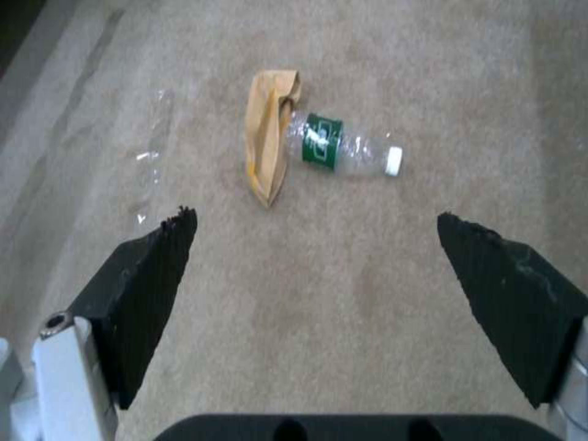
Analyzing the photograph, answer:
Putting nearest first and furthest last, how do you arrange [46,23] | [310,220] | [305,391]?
[305,391]
[310,220]
[46,23]

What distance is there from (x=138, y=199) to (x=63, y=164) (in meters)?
0.244

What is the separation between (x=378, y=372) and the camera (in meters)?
0.386

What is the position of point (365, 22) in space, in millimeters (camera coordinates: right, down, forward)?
(147, -306, 603)

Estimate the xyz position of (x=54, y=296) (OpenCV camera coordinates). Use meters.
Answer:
(-0.447, 0.103, 0.552)

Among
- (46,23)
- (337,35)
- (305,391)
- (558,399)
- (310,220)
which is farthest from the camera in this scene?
(46,23)

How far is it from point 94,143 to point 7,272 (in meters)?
0.256

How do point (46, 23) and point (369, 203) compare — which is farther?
point (46, 23)

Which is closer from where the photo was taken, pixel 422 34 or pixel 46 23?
pixel 422 34

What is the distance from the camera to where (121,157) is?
63.6 cm

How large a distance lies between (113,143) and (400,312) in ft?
2.107

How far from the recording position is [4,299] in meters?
0.577

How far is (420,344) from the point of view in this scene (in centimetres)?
38.6

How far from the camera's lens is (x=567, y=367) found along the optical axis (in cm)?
7.1

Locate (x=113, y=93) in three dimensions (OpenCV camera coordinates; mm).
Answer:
(-440, -236, 719)

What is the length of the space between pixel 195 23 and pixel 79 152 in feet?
1.167

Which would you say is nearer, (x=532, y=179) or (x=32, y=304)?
(x=532, y=179)

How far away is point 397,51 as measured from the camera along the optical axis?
0.559 metres

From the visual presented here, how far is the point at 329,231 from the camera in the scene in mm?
469

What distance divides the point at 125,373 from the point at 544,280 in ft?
0.366

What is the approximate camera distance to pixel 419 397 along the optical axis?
36.7 cm

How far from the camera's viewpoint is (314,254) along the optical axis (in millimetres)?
463

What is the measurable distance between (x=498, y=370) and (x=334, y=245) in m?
0.238
